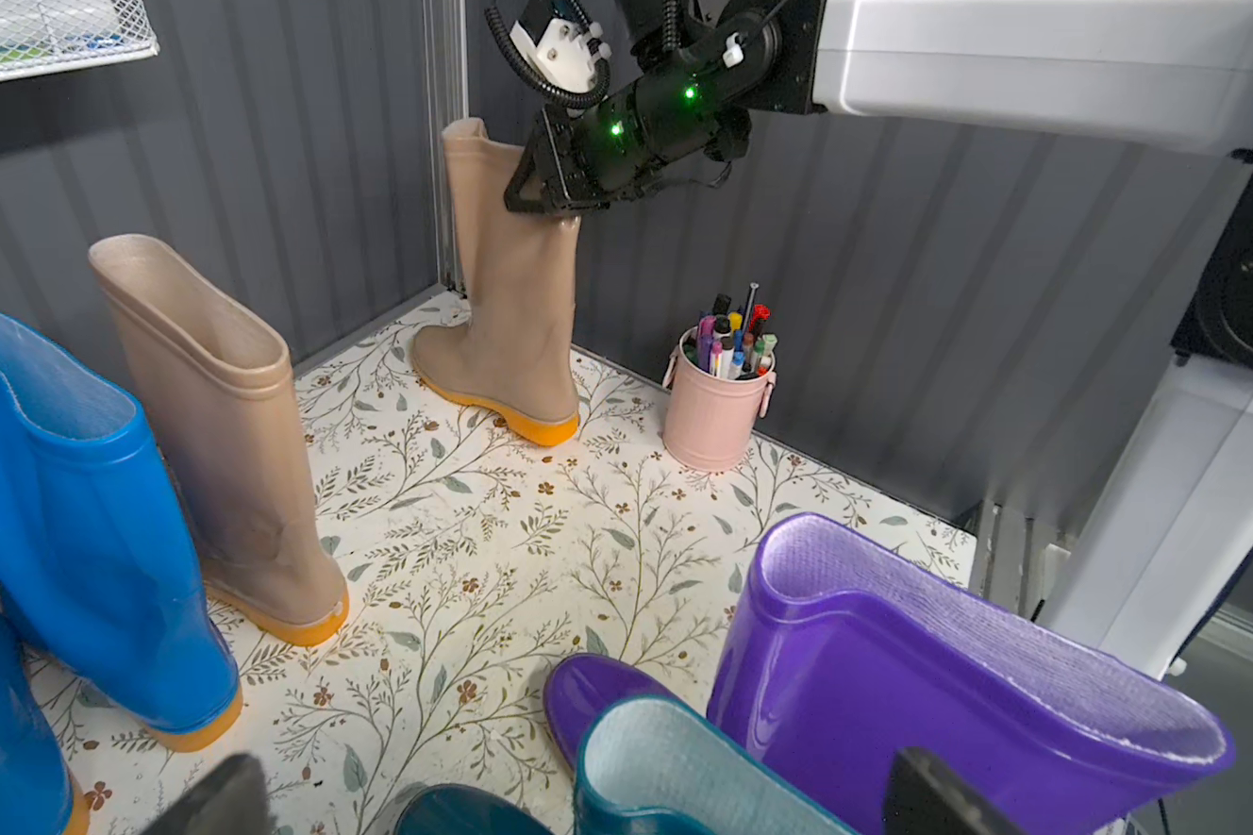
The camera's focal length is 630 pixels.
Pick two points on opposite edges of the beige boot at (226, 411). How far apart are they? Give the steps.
True size ~ 28.6 cm
Edge pixels: (167, 246), (311, 645)
Size in pixels = sqrt((311 - 167)**2 + (645 - 246)**2) = 424 px
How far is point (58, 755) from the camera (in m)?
0.382
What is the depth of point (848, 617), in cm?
25.2
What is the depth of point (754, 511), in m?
0.638
